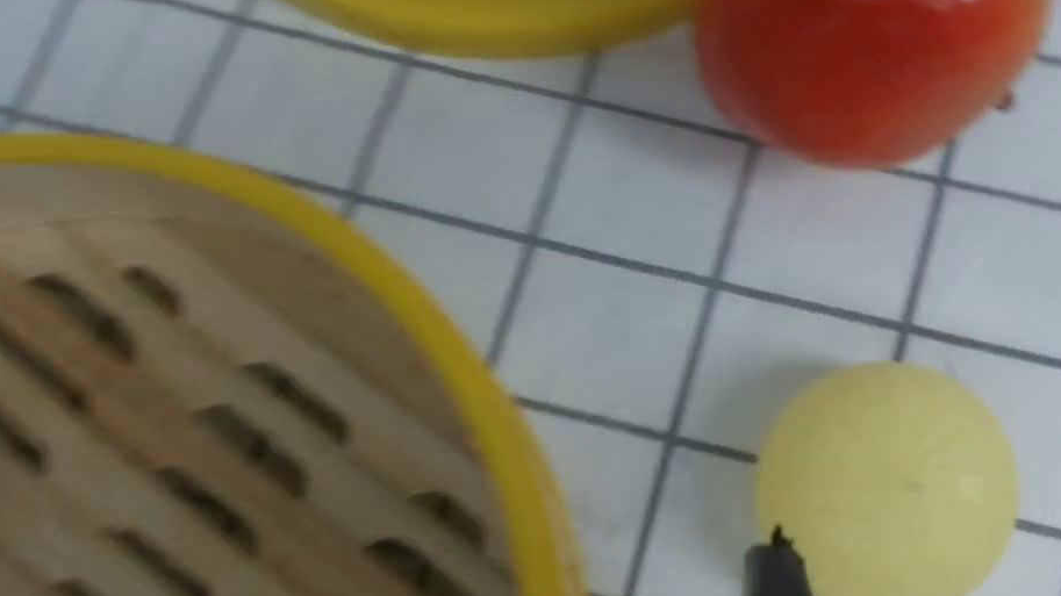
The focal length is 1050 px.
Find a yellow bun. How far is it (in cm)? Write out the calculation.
Pixel: (886, 480)
Edges: (806, 391), (975, 587)
Size in the image = √((975 - 806)² + (587 - 391)²) = 259 px
Physical size ≈ 5.1 cm
Distance from the camera = focal length · physical size / size in the image = 1050 · 5.1 / 259 = 20.7 cm
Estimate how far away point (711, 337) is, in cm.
25.5
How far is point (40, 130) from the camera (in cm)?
29.0
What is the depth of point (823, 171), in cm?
26.3
